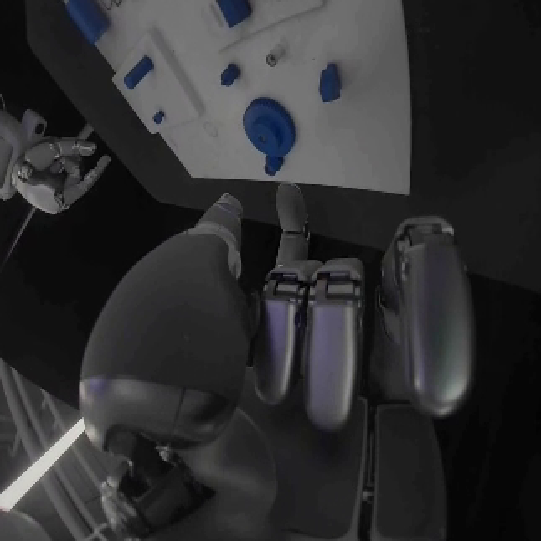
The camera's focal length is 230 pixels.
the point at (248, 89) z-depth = 20 cm.
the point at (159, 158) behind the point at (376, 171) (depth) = 24 cm.
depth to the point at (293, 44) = 14 cm.
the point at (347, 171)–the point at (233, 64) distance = 15 cm.
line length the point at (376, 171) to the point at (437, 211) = 8 cm.
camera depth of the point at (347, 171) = 23 cm.
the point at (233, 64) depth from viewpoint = 18 cm.
